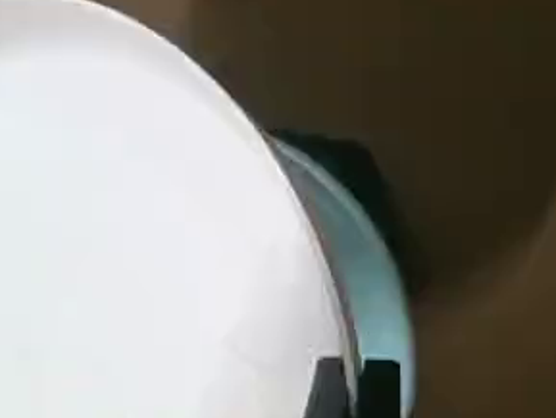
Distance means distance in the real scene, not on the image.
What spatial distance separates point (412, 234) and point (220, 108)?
10.98 inches

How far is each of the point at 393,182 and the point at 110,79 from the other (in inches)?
9.74

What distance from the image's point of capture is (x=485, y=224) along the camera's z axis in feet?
1.410

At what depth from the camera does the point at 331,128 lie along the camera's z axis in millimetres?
383

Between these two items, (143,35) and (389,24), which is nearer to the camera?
(143,35)

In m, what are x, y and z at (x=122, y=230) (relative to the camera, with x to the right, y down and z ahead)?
(-0.036, 0.005, 0.189)

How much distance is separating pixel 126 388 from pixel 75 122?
0.066 meters

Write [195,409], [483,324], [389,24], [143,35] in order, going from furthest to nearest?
[483,324], [389,24], [195,409], [143,35]

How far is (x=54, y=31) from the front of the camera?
0.585ft

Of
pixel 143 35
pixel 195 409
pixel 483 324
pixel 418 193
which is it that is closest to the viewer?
pixel 143 35

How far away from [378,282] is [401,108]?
0.407ft

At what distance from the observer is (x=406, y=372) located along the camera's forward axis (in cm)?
30.0

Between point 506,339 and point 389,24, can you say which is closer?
point 389,24

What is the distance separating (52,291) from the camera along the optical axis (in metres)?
0.202

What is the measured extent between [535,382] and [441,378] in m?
0.073

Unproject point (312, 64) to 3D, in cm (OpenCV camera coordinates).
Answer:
(1.7, -7.0, 36.1)

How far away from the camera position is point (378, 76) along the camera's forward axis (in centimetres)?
36.8

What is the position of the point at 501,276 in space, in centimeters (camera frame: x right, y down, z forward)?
(13.8, 4.2, 45.4)

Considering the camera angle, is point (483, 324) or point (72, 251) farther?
point (483, 324)

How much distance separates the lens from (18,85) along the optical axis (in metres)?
0.192

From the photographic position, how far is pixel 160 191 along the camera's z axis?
18.2cm

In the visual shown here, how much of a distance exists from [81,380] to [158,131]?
0.223 feet

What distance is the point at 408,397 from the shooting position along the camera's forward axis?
12.45 inches
